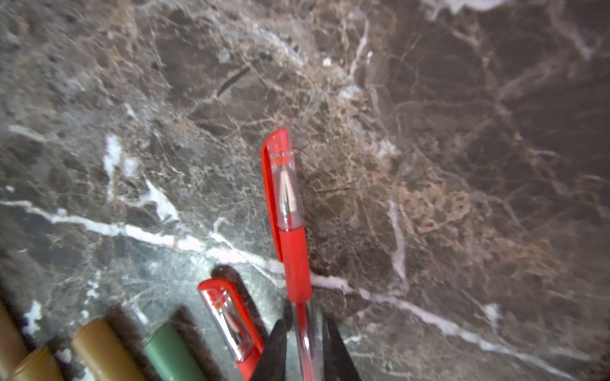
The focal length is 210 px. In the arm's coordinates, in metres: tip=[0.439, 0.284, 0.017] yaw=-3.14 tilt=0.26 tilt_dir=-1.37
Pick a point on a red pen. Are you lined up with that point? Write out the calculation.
Red pen: pixel (221, 298)
Going straight down, the gripper lands at: (303, 313)
Error right in the image ~ -0.036 m
Error up in the image ~ 0.006 m
Image right, in the arm's axes = (cos(yaw), sin(yaw)) = (cos(-3.14), sin(-3.14)) = (-1.000, -0.002)
Image up, in the arm's axes = (-sin(yaw), cos(yaw)) = (0.002, -1.000)
Move = error right * image right + error up * image up = -0.036 * (-1.000, -0.002) + 0.006 * (0.002, -1.000) = (0.036, -0.006) m
New position = tip + move = (0.439, 0.284) + (0.036, -0.006) = (0.475, 0.278) m
Distance to move = sqrt(0.036**2 + (-0.006)**2) = 0.036 m
Lined up (within 0.02 m)? 0.036 >= 0.02, so no
